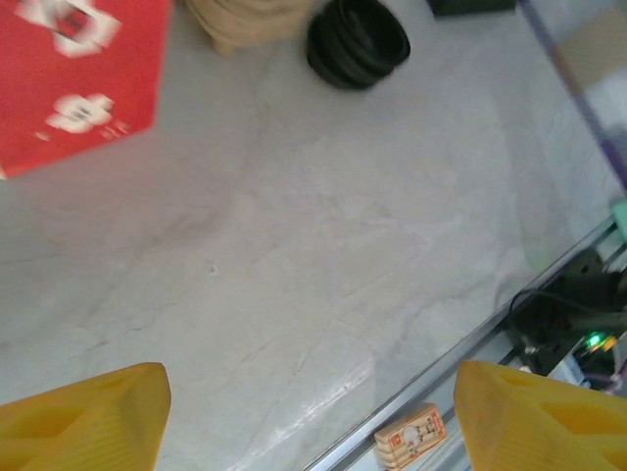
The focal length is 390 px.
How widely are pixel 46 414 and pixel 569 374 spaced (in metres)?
0.500

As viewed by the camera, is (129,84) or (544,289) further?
(544,289)

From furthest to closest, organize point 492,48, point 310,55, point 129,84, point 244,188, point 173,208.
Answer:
point 492,48, point 310,55, point 244,188, point 173,208, point 129,84

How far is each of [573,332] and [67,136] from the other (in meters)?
0.503

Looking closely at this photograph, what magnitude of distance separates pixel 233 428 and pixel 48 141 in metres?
0.230

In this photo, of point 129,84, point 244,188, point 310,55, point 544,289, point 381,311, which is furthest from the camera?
point 544,289

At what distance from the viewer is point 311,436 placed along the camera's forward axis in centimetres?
29.3

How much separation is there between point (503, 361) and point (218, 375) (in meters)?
0.286

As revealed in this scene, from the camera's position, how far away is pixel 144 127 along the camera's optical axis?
0.976 feet

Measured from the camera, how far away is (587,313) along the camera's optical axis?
15.24 inches

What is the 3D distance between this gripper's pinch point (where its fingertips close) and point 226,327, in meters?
0.208

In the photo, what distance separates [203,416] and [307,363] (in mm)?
86

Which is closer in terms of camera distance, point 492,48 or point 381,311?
point 381,311

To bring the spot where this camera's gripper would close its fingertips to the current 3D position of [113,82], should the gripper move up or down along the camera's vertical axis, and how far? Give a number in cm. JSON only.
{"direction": "up", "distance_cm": 12.8}

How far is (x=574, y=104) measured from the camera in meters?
0.569

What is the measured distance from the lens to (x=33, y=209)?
0.846 feet

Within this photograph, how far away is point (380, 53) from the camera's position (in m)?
0.394

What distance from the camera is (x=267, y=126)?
348 millimetres

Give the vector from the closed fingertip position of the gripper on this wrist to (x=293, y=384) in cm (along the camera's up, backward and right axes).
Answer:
(-7.9, -20.5, -1.2)

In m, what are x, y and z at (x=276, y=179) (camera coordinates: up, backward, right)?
(0.050, -0.338, -0.027)

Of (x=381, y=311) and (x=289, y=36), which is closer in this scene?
(x=381, y=311)

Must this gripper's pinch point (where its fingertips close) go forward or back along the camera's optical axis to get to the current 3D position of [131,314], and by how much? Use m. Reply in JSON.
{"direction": "forward", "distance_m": 0.173}

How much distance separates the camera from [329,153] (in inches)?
14.46

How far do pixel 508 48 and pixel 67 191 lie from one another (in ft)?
1.890

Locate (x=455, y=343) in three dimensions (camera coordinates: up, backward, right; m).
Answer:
(-0.103, -0.368, 0.141)

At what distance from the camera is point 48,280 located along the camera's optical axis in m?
0.251

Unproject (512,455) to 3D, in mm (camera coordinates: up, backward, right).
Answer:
(-40, -69, 37)
